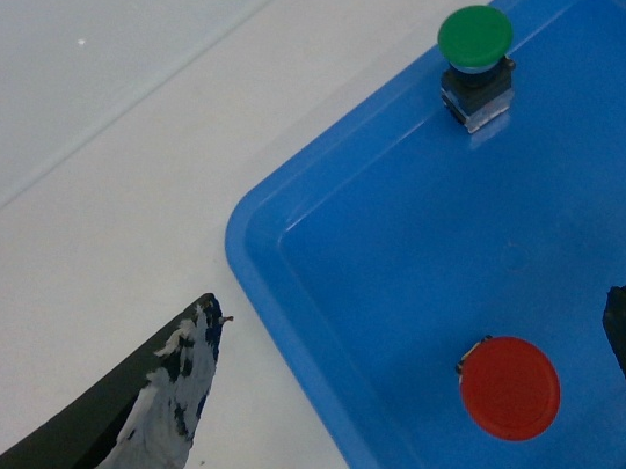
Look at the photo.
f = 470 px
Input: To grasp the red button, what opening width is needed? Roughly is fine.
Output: 4 centimetres
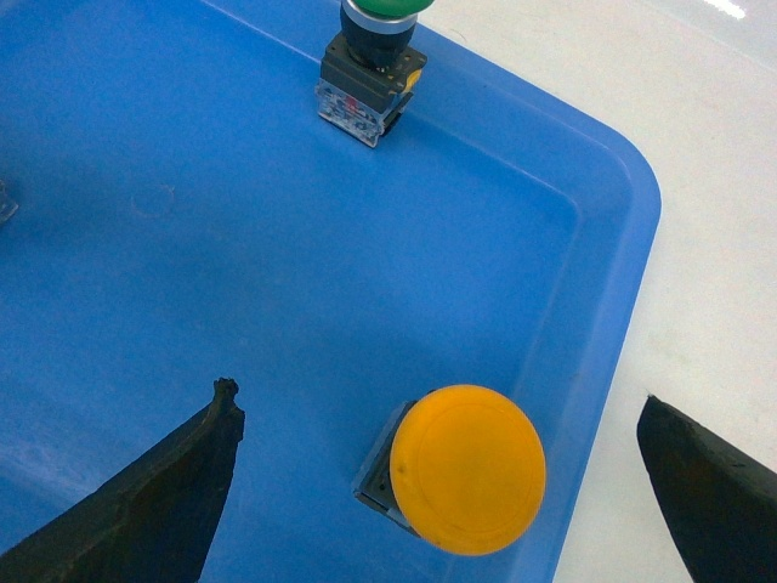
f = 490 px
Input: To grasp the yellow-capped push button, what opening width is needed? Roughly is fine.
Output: 4 centimetres
